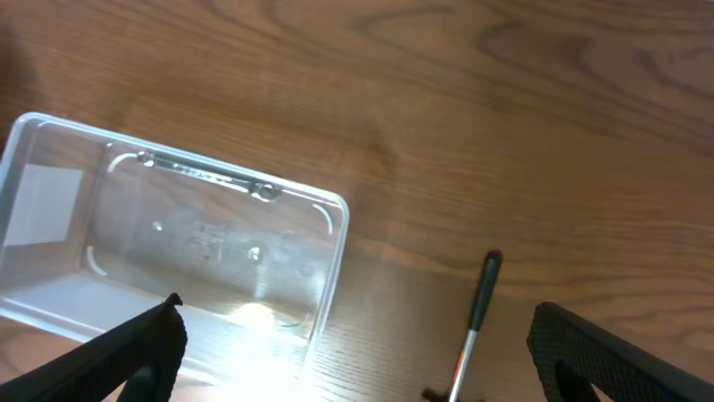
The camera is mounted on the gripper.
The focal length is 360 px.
In order to align with the screwdriver located at [492, 261], should the arm translate left or right? Return JSON.
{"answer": "right"}

Left or right of the claw is the container located at [140, 221]? Return JSON.
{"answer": "left"}

how far forward along the approach axis is the container located at [140, 221] relative to the finger tips
Use m. Return JSON.
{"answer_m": 0.299}

